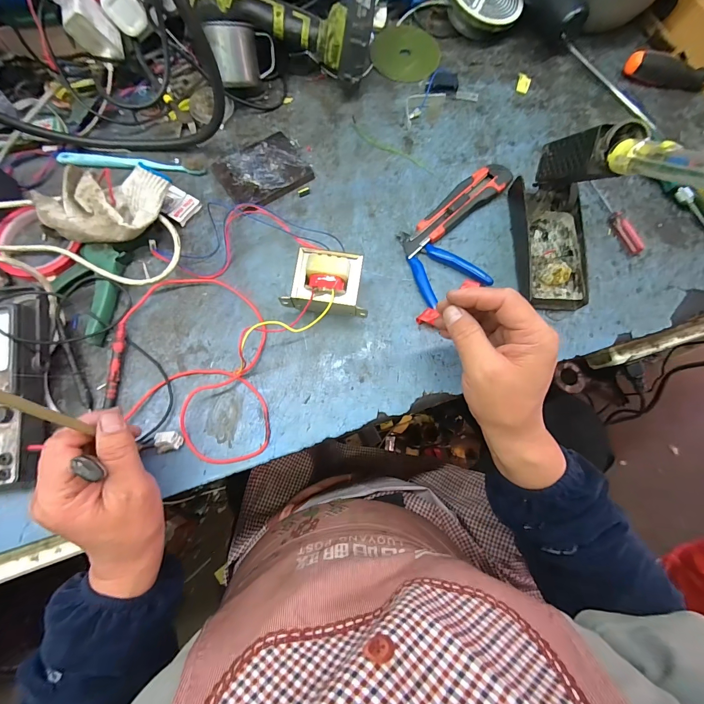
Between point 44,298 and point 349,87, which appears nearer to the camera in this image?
point 44,298

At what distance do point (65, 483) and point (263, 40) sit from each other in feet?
1.789

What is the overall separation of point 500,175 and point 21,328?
54.9 cm

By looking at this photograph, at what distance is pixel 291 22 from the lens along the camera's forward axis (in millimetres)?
428

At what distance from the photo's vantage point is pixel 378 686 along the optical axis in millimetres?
170

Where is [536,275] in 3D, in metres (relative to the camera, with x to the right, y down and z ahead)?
(0.217, -0.090, 0.406)

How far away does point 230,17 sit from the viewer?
417 mm

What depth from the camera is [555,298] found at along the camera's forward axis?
0.404 metres

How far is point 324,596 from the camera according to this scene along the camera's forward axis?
0.260m

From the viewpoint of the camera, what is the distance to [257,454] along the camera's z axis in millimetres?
351

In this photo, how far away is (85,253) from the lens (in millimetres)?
392

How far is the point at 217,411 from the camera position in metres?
0.361

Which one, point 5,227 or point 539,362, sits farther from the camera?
point 5,227

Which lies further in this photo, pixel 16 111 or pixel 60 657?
pixel 16 111

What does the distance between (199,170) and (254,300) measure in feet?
0.643

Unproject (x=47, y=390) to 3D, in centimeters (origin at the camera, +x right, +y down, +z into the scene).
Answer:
(-31.2, 3.9, 35.5)

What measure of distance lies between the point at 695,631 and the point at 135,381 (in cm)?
53.7

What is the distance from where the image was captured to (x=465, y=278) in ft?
1.341

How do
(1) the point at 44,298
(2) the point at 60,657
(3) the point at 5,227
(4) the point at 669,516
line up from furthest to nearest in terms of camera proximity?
(4) the point at 669,516 → (3) the point at 5,227 → (1) the point at 44,298 → (2) the point at 60,657

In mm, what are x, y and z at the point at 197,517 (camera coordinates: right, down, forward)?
(-466, 499, 1044)

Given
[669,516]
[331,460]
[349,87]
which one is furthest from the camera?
[669,516]

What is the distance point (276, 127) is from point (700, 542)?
4.946 feet

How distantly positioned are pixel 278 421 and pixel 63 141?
45.4 cm
